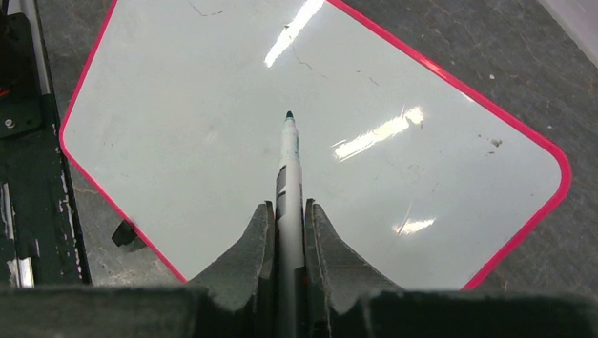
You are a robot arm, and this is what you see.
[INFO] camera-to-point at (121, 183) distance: 431 millimeters
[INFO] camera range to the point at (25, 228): 451 millimeters
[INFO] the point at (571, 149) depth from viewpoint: 515 millimeters
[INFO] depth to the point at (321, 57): 322 millimeters
